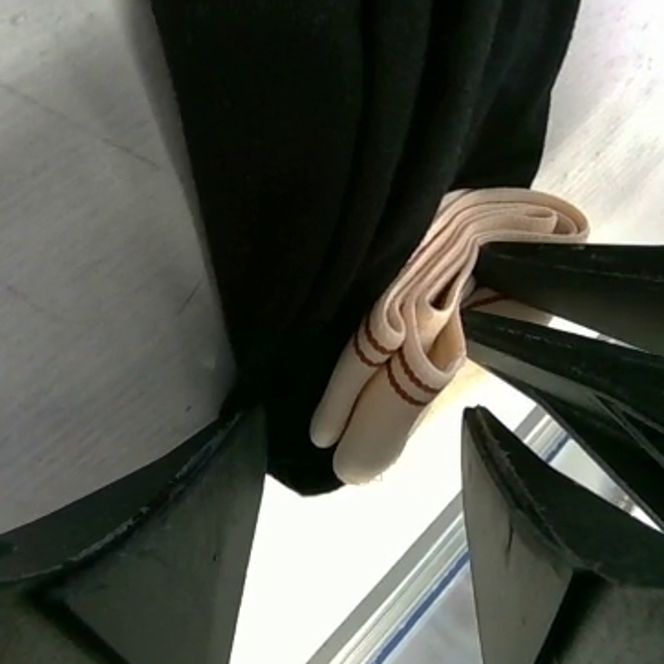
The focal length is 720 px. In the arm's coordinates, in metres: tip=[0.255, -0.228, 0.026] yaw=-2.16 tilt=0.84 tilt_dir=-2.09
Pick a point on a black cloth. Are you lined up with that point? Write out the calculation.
Black cloth: pixel (366, 41)
Where the gripper would land if lowered vertically: (302, 370)
Error right in the picture ≈ 0.009 m
Error up in the picture ≈ 0.075 m
Picture right, in the arm's axes = (cos(yaw), sin(yaw)) = (cos(-2.16), sin(-2.16)) = (-0.556, -0.831)
Picture up, in the arm's axes = (-sin(yaw), cos(yaw)) = (0.831, -0.556)
Move = error right × picture right + error up × picture up = 0.009 × (-0.556, -0.831) + 0.075 × (0.831, -0.556) = (0.057, -0.049) m
Target = tip + move = (0.255, -0.228) + (0.057, -0.049) = (0.312, -0.277) m
Length of the move = √(0.057² + (-0.049)²) = 0.075 m
Lined up (within 0.02 m)? 0.075 ≥ 0.02, so no
